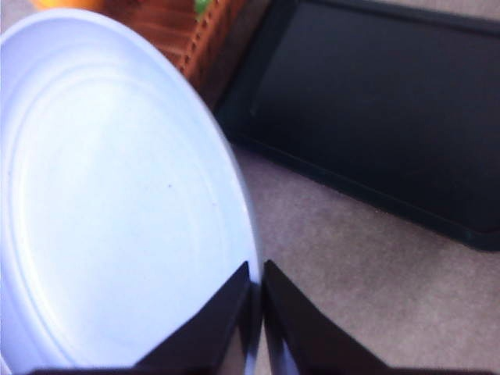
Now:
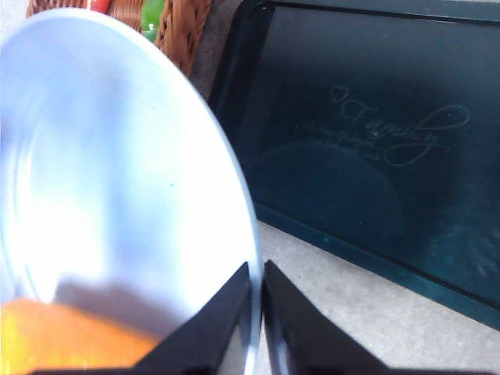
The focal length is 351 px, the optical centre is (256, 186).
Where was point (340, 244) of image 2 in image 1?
[333, 178]
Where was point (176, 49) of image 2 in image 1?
[222, 14]
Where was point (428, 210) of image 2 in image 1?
[405, 153]
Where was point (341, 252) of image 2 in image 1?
[333, 184]
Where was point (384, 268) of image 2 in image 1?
[367, 195]
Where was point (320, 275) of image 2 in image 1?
[314, 203]
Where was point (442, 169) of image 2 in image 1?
[418, 124]
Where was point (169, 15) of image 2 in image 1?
out of view
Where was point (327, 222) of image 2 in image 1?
[325, 161]
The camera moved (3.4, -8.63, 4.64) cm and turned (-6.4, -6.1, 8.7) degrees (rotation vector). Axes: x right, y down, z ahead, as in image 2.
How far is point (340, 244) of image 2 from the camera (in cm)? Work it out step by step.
Same point in image 1: (333, 178)
Lens distortion: small
With the camera's turn undone = (333, 178) rotated by (6.4, 6.1, -8.7) degrees = (369, 123)
Shift in y = 123 - 244 = -121 px
Pixels from centre = 123 - 186 = -63 px
Depth = (focal length * move down - pixels from centre * move ahead) / shift = (351 * (-8.63) - (-63) * 4.64) / (-121) = (-3029.13 - (-292.32)) / (-121) = -2736.81 / (-121) = 22.6 cm
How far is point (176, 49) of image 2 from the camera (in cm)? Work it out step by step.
Same point in image 1: (222, 14)
Lens distortion: small
With the camera's turn undone = (222, 14) rotated by (6.4, 6.1, -8.7) degrees = (228, -31)
Shift in y = -31 - 49 = -80 px
Pixels from centre = -31 - 186 = -217 px
Depth = (focal length * move down - pixels from centre * move ahead) / shift = (351 * (-8.63) - (-217) * 4.64) / (-80) = (-3029.13 - (-1006.88)) / (-80) = -2022.25 / (-80) = 25.3 cm
